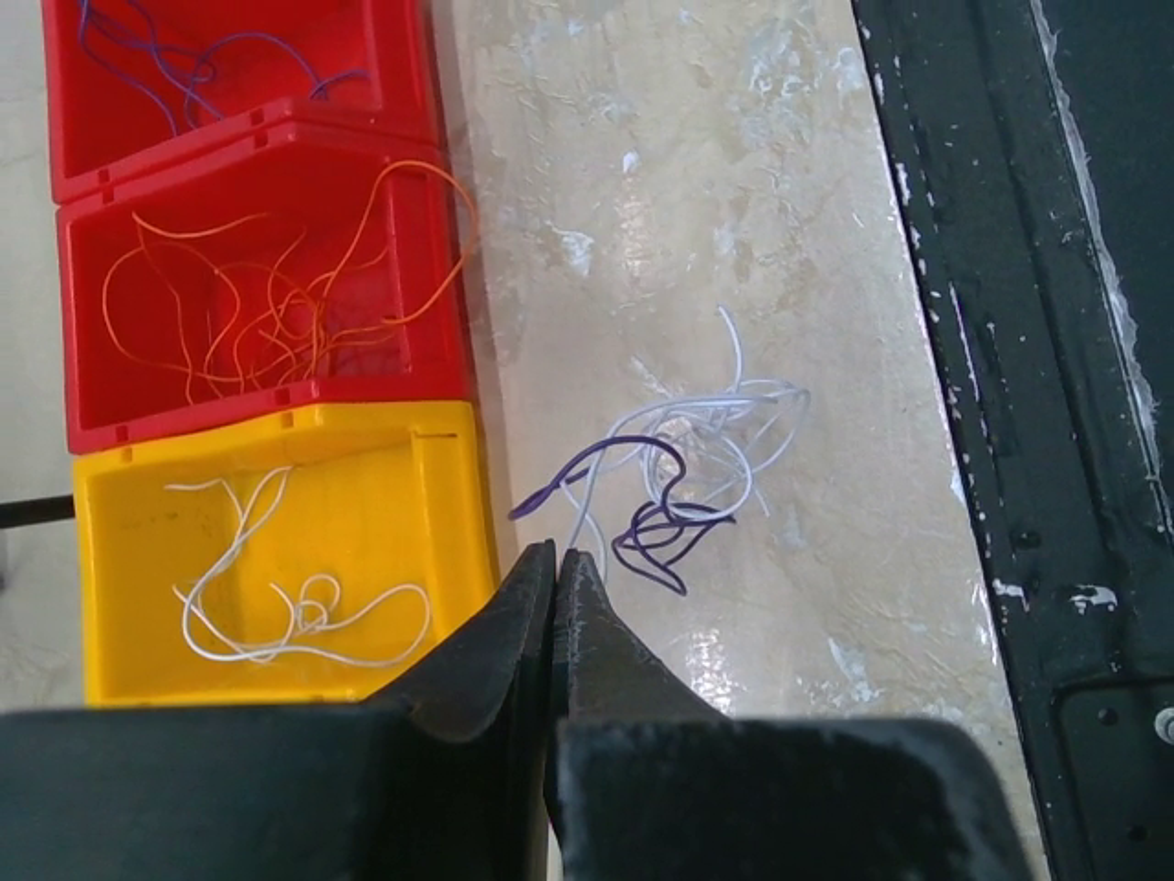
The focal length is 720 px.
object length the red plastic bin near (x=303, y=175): 186 mm
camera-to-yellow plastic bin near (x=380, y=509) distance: 361 mm
